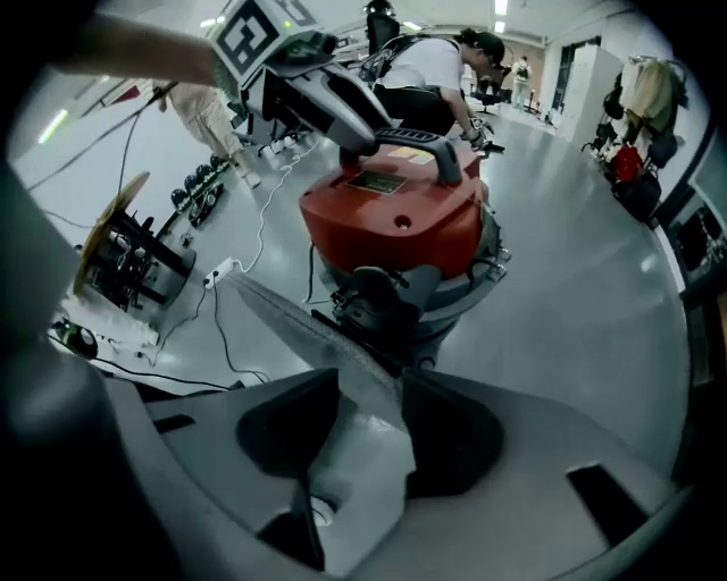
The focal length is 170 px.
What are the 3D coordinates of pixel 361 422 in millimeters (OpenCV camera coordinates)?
(-7, 414, 431)

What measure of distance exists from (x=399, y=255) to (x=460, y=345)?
0.47 meters

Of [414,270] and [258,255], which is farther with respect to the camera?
[258,255]

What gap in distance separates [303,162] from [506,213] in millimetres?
1689

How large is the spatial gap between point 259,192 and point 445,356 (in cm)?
179.9

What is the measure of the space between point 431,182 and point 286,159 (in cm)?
217.2

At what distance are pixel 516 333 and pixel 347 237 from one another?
0.61 metres

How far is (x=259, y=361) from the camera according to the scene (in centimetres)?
58.0

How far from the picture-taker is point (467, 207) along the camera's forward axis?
15.1 cm

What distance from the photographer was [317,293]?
677mm

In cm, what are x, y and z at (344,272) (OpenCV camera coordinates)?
(-2.3, -1.4, 20.3)

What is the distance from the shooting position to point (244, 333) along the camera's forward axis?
65.1cm

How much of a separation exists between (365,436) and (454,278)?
520mm

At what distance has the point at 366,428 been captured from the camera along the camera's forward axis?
42.1cm

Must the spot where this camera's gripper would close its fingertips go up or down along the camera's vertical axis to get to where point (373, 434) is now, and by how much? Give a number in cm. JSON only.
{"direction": "down", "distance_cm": 38.8}

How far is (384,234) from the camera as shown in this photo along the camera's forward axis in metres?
0.14

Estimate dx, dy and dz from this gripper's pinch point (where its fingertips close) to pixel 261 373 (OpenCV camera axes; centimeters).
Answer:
(-38.3, 28.9, 44.7)

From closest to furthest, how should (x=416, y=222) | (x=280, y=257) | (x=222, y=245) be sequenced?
1. (x=416, y=222)
2. (x=280, y=257)
3. (x=222, y=245)

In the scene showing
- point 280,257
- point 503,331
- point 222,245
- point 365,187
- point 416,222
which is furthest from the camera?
point 222,245

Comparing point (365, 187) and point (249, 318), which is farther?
point (249, 318)

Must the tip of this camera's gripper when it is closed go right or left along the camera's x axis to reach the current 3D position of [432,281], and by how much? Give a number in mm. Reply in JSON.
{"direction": "right", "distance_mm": 78}

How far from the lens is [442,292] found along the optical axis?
188 mm

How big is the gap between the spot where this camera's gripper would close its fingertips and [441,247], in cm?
12.6

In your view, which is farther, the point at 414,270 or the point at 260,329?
the point at 260,329

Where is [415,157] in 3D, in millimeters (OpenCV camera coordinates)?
(68, -171, 194)

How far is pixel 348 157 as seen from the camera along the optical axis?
0.20 meters

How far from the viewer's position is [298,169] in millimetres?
1338
